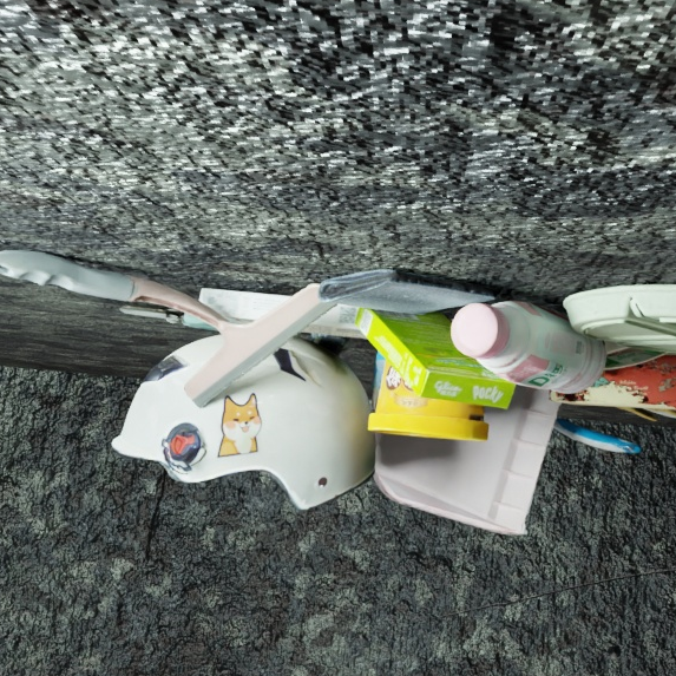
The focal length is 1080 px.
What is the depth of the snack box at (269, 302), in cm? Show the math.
Edges: (182, 320), (363, 334)
True size ≈ 17.0 cm
Apparent size = √((363 − 182)² + (334 − 320)²) = 182 px
Depth = focal length × true size / apparent size = 1080 × 17.0 / 182 = 100.9 cm
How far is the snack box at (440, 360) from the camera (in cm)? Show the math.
Edges: (359, 309), (508, 406)
True size ≈ 15.2 cm
Apparent size = √((508 − 359)² + (406 − 309)²) = 178 px
Depth = focal length × true size / apparent size = 1080 × 15.2 / 178 = 92.2 cm
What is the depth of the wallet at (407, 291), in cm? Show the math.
Edges: (333, 278), (490, 301)
True size ≈ 12.3 cm
Apparent size = √((490 − 333)² + (301 − 278)²) = 159 px
Depth = focal length × true size / apparent size = 1080 × 12.3 / 159 = 83.5 cm
